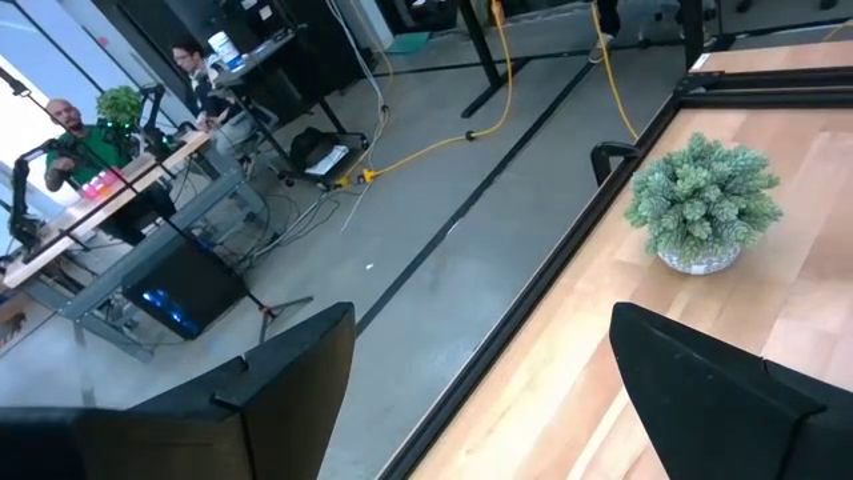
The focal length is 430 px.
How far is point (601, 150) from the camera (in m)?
0.711
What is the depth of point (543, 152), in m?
2.354
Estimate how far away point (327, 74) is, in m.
3.882
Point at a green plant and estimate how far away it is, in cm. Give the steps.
Position in the image: (703, 206)
Opposite edges: (650, 238), (766, 161)
Apparent span = √((766 - 650)² + (238 - 161)²) = 139 px
Real span ≈ 14.3 cm
Depth = focal length × real span / apparent span = 430 × 14.3 / 139 = 44.2 cm
